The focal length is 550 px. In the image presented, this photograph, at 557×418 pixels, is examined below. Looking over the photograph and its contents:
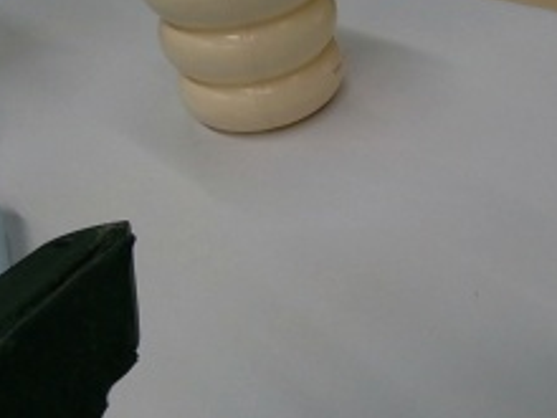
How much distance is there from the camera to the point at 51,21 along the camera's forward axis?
52.1cm

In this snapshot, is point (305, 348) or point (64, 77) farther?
point (64, 77)

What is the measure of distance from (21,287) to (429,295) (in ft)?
0.57

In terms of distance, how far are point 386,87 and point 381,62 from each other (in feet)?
0.11

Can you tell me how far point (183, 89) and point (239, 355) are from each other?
0.17 meters

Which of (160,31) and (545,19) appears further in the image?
(545,19)

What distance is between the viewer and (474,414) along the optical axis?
17.9 cm

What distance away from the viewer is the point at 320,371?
20.6 centimetres

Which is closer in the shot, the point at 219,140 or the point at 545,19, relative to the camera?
the point at 219,140

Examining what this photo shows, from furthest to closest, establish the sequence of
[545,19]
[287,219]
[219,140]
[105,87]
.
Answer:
[105,87] > [545,19] > [219,140] > [287,219]

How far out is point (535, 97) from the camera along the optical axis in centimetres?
29.7

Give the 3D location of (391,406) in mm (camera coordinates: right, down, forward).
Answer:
(39, 69, 189)

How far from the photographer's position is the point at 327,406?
0.20m

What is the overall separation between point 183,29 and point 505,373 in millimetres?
223

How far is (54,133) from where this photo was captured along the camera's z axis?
37.4 cm

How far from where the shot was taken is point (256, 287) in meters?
0.24

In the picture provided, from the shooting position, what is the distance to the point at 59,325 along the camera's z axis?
0.07 metres

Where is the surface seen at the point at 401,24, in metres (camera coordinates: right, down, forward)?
(0.090, -0.135, 0.391)

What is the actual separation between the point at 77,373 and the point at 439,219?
19.8 cm

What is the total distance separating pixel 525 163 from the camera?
0.26 meters

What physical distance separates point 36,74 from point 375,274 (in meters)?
0.34

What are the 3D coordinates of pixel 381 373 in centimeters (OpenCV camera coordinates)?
(3.8, 6.0, 19.9)

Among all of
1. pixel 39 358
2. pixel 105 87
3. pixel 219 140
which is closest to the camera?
pixel 39 358
